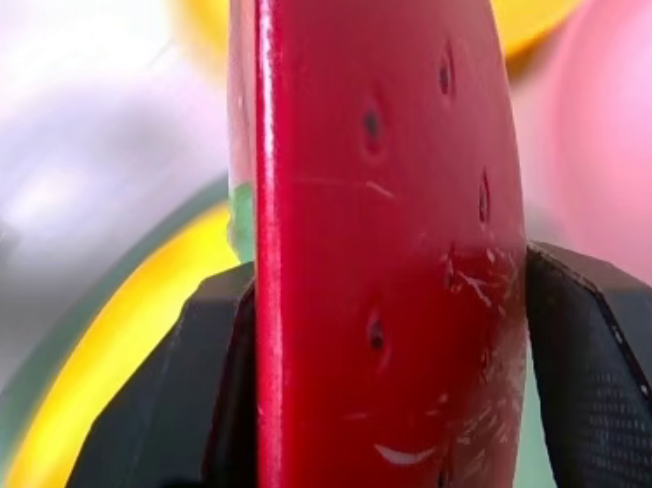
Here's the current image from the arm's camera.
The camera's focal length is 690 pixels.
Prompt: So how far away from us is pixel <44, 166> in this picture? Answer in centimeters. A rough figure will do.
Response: 32 cm.

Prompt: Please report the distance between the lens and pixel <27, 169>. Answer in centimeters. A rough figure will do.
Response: 33 cm.

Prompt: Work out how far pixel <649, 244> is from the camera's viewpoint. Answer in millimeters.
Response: 191 mm.

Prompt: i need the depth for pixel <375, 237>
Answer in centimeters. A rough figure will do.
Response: 7 cm.

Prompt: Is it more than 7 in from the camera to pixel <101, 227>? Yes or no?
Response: Yes.

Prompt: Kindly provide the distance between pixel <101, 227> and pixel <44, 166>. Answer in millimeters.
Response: 60 mm.

